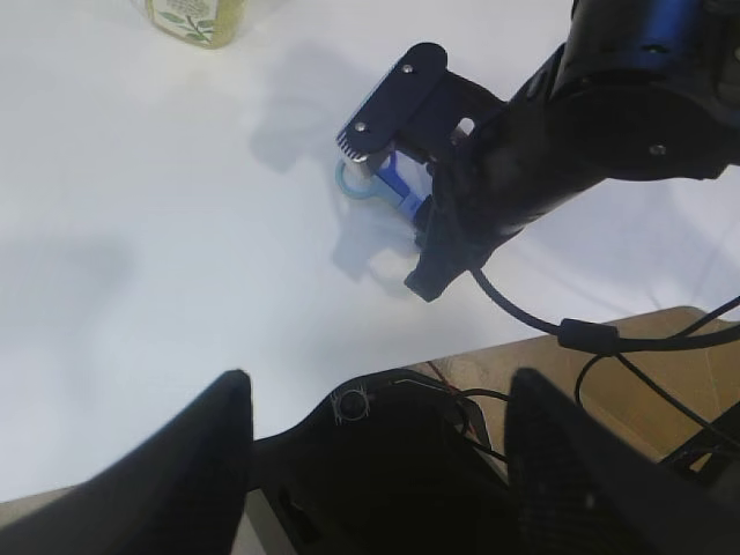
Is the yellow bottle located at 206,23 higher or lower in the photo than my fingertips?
higher
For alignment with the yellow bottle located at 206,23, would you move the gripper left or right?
left
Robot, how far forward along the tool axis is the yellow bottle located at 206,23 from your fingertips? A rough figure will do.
approximately 0.29 m
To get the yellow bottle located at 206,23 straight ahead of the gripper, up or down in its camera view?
up
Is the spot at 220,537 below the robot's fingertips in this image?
yes
